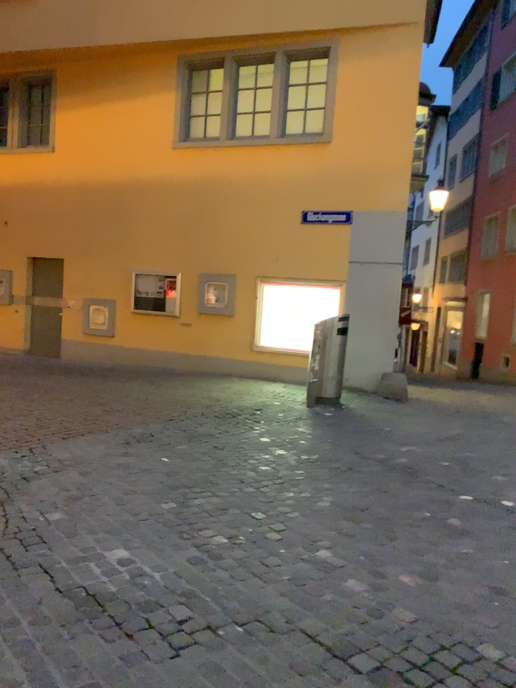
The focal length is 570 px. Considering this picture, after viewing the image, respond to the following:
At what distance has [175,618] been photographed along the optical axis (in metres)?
2.39

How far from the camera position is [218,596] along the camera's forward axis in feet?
8.48

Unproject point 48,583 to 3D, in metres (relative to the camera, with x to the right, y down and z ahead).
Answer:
(-0.96, 1.13, 2.61)

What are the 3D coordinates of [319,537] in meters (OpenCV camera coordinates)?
(0.37, 1.17, 3.31)

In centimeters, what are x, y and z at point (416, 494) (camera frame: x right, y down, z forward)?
(117, 116, 417)

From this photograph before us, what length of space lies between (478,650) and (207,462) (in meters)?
2.74

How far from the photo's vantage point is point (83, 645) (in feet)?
7.15

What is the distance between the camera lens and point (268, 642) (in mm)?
2271

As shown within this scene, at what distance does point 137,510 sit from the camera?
3.54 meters

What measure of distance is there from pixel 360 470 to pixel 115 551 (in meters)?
2.35

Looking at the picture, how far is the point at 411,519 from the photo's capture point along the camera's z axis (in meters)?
3.69

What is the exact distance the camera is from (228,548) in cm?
309

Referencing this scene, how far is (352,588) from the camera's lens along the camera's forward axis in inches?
107

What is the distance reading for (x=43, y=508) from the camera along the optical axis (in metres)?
3.49
